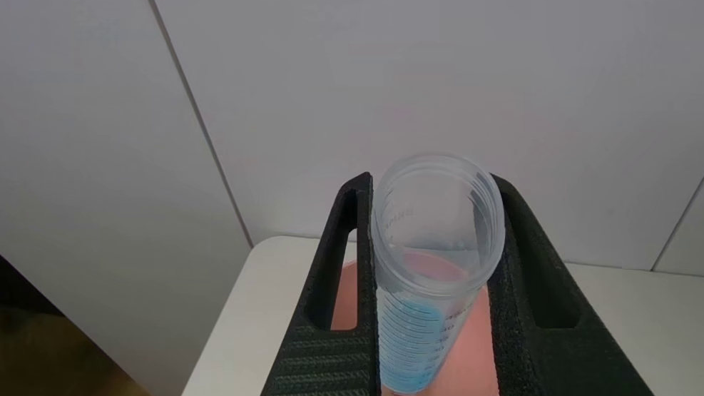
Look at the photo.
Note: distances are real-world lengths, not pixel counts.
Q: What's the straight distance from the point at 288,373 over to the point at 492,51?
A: The segment joining the point at 288,373 and the point at 492,51 has a length of 10.7 in.
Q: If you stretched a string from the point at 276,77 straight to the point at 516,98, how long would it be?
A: The point at 276,77 and the point at 516,98 sit about 6.9 in from each other.
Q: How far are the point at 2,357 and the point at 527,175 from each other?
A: Between the point at 2,357 and the point at 527,175, the distance is 63.5 in.
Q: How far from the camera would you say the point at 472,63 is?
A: The point at 472,63 is at a depth of 11.9 in.
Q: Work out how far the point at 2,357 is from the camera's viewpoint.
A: The z-distance from the camera to the point at 2,357 is 54.8 in.
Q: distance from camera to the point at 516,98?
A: The range from the camera to the point at 516,98 is 12.4 in.
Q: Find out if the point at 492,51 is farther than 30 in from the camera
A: no
